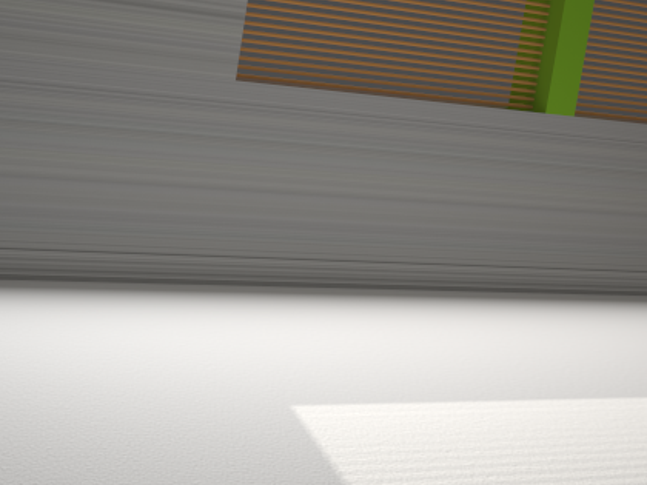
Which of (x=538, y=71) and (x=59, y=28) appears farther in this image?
(x=538, y=71)

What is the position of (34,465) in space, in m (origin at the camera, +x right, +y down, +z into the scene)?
(-0.57, 0.44, 2.70)

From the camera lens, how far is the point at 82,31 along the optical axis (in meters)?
3.97

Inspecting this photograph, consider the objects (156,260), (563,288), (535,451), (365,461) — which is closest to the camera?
(365,461)

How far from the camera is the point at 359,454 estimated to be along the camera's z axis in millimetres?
3085

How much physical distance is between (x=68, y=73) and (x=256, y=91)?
64cm

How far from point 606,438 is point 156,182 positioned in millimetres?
1557

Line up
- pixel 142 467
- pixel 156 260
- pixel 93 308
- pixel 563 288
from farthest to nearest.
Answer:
1. pixel 563 288
2. pixel 156 260
3. pixel 93 308
4. pixel 142 467

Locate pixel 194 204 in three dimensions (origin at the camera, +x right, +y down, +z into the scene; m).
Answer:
(-0.41, -0.12, 4.30)

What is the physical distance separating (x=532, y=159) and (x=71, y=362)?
218 cm

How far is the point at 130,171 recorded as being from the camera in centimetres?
416

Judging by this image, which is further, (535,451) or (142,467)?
(535,451)

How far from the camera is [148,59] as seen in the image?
161 inches

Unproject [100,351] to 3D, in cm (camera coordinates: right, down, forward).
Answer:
(-57, 28, 350)

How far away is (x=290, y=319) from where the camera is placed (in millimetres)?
4144

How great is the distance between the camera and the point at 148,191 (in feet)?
13.8

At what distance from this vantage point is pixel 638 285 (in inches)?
212

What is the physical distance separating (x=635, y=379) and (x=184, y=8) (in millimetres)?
1742

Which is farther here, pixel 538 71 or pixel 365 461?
pixel 538 71

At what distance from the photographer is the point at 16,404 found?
119 inches

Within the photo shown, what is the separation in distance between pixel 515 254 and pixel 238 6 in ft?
4.86

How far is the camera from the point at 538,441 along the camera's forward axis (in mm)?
3401

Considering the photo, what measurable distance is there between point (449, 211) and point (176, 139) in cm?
110
